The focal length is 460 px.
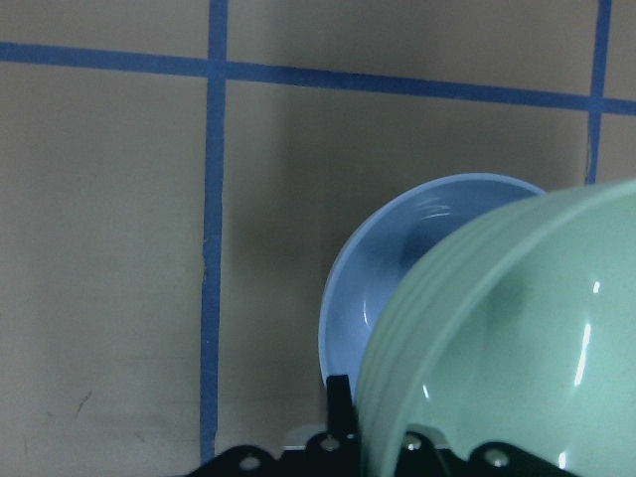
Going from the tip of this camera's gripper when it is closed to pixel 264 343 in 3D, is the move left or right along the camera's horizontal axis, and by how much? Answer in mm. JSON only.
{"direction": "left", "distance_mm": 46}

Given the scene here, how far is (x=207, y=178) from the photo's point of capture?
259 mm

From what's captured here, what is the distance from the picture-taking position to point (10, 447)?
0.254 m

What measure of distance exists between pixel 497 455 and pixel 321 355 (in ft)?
0.363

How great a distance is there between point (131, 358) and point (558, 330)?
0.717 feet

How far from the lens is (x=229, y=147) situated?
10.20 inches

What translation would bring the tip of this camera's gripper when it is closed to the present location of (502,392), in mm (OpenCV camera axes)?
(53, -3, 6)

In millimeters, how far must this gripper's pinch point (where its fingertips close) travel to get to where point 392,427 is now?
50

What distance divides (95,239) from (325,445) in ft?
0.632

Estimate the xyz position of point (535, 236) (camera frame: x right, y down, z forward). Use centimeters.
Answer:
(5.4, -0.1, 11.5)

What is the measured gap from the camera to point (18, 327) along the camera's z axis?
0.248 meters

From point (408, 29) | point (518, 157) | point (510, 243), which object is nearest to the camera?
point (510, 243)

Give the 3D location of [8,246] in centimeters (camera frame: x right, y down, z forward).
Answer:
(-16.5, 0.3, 24.3)

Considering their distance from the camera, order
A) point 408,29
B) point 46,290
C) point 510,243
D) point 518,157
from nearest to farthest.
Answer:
point 510,243 < point 46,290 < point 408,29 < point 518,157

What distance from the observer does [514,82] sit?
288mm

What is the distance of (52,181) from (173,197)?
0.062 metres

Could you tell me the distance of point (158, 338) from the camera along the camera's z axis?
0.263 metres

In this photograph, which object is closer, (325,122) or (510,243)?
(510,243)

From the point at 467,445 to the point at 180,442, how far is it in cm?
17.9

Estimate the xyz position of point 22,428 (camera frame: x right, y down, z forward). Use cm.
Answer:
(-16.6, 10.5, 25.5)

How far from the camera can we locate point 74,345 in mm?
255

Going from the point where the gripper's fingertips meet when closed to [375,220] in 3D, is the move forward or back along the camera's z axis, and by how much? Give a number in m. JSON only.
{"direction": "forward", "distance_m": 0.045}

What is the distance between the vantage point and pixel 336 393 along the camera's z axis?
145mm

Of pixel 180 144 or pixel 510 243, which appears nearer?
pixel 510 243

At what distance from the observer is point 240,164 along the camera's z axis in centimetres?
26.1

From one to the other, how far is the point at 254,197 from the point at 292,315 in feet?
0.242

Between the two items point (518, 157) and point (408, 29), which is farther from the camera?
point (518, 157)
